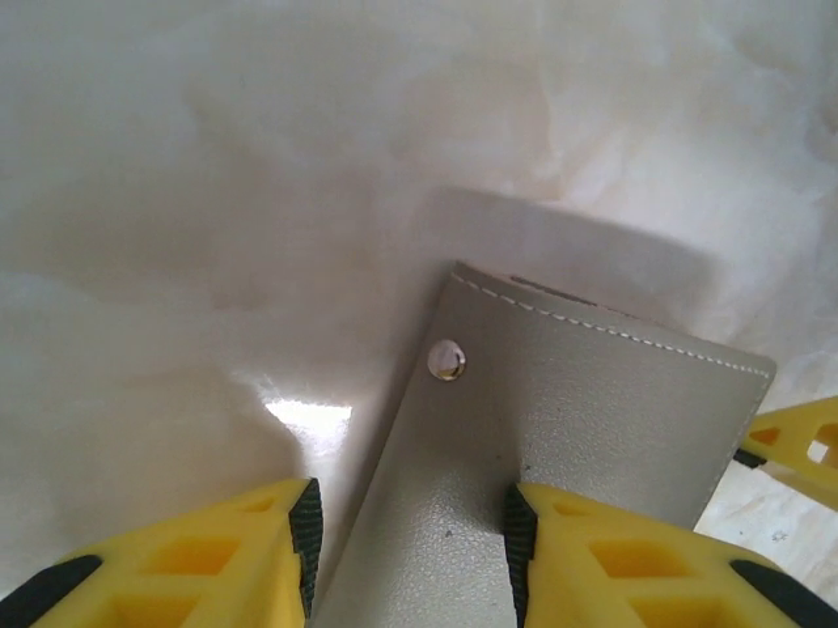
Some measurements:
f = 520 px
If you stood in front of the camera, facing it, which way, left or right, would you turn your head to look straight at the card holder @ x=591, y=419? left
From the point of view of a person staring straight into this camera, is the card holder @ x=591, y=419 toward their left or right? left
